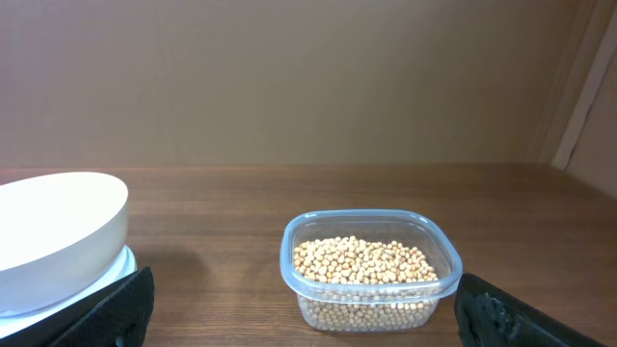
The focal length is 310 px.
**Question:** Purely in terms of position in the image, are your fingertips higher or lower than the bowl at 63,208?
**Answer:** lower

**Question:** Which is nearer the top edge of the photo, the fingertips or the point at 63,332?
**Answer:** the fingertips

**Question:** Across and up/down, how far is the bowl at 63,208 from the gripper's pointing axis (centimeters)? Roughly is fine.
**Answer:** 28 centimeters left; 11 centimeters down

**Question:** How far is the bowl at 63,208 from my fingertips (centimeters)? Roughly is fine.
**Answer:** 38 centimeters

